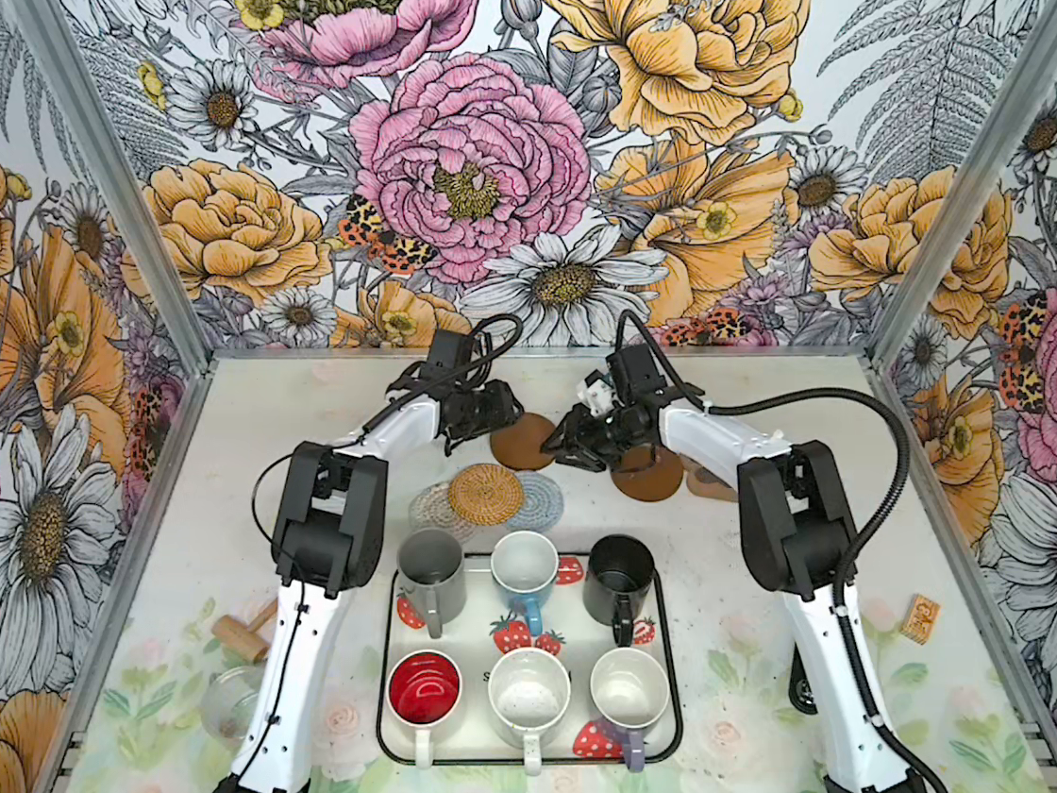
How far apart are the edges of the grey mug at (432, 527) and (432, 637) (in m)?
0.130
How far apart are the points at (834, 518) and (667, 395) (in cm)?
25.7
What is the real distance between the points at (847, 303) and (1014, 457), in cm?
37.6
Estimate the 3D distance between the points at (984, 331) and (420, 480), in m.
0.847
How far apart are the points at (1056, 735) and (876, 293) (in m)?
0.687
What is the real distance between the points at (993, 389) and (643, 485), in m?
0.507
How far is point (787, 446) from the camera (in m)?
0.708
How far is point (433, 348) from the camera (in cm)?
94.4
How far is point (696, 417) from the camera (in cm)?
80.6
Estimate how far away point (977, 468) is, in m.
1.043
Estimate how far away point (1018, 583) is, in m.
0.954
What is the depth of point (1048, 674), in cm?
90.0
